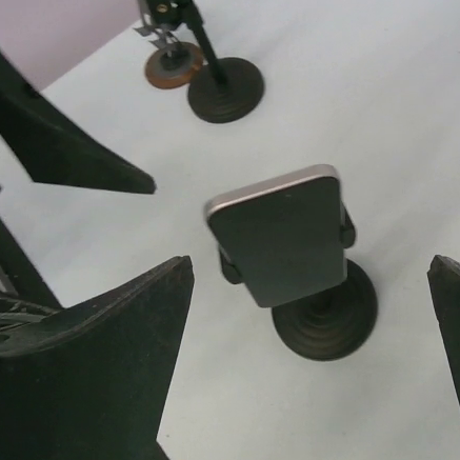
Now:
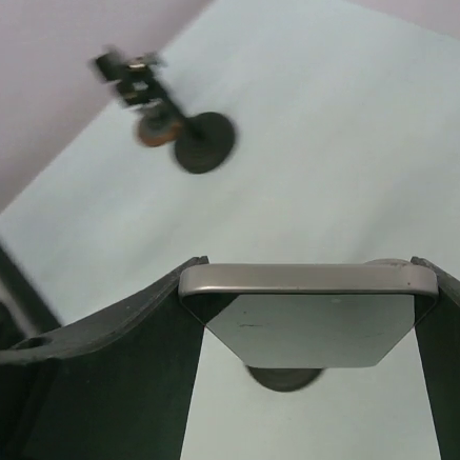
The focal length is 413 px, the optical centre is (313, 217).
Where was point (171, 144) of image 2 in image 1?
[184, 88]
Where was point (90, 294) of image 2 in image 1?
[74, 243]
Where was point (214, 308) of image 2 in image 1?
on the gripper
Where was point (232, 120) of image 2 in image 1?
[260, 70]
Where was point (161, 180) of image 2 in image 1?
[171, 126]
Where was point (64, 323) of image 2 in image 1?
[40, 274]
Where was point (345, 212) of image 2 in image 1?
[384, 181]
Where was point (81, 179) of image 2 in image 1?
[74, 115]
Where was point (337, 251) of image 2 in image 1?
[373, 222]
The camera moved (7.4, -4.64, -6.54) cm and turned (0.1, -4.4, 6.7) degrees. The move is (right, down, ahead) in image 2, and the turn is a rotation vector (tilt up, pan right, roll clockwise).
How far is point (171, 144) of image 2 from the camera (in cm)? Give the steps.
In image 1: (184, 88)
Lens distortion: small
With the camera's turn undone = (184, 88) rotated by (-0.1, 4.4, -6.7) degrees = (204, 105)
Disparity in y = 105 - 144 = -39 px
Pixels from centre = 105 - 217 = -112 px
Depth = (focal length × move down - pixels from centre × move ahead) / disparity = (413 × (-4.64) - (-112) × (-6.54)) / (-39) = (-1916.32 - 732.48) / (-39) = -2648.8 / (-39) = 67.9 cm
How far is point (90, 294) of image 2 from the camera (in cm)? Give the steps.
In image 1: (74, 243)
Lens distortion: small
With the camera's turn undone = (74, 243) rotated by (-0.1, 4.4, -6.7) degrees = (119, 267)
Disparity in x = 119 - 90 = 29 px
Pixels from centre = 119 - 313 = -194 px
Depth = (focal length × move right - pixels from centre × move ahead) / disparity = (413 × 7.4 - (-194) × (-6.54)) / 29 = (3056.2 - 1268.76) / 29 = 1787.44 / 29 = 61.6 cm
